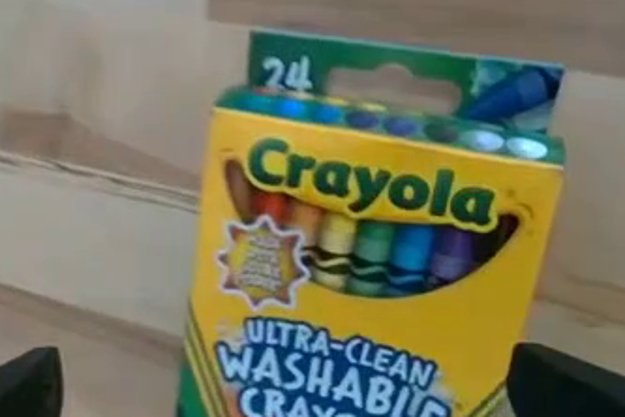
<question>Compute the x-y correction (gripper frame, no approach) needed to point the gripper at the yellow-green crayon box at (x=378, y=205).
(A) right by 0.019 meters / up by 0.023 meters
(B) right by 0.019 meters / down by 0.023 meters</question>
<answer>(A) right by 0.019 meters / up by 0.023 meters</answer>
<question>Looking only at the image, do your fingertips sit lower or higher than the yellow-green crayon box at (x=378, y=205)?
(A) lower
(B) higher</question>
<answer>(A) lower</answer>
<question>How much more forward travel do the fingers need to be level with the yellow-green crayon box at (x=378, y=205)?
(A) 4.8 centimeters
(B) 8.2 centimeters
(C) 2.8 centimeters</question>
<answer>(C) 2.8 centimeters</answer>
